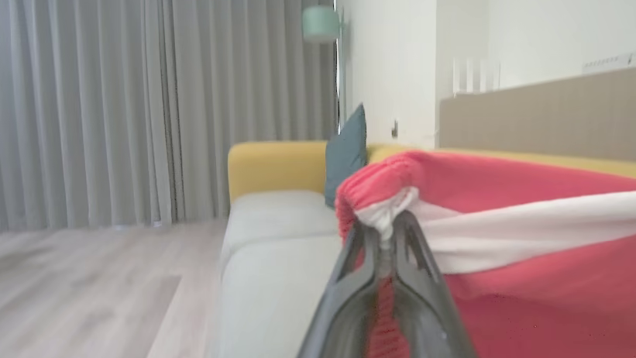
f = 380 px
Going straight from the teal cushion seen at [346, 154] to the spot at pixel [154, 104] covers 7 feet.
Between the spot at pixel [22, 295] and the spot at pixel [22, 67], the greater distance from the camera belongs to the spot at pixel [22, 67].
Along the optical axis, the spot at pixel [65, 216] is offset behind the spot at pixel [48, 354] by 6 feet.
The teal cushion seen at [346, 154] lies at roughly 6 feet from the camera.
